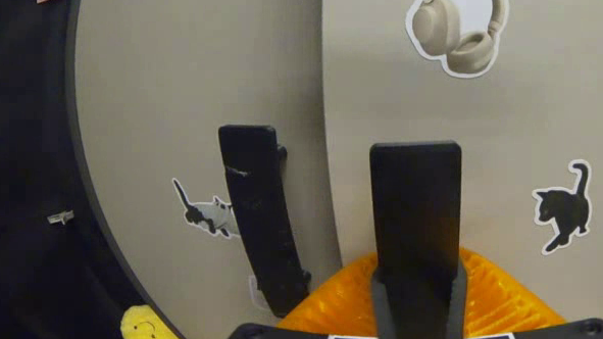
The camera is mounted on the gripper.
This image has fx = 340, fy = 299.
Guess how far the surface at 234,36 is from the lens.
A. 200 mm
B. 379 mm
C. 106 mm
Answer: A
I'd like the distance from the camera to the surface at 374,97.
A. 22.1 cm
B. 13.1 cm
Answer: B
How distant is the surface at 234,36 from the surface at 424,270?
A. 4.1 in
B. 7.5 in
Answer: B
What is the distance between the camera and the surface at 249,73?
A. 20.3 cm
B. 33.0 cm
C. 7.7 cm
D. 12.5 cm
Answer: A
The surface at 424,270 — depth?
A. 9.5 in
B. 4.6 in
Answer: B
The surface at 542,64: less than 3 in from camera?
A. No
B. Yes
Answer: A
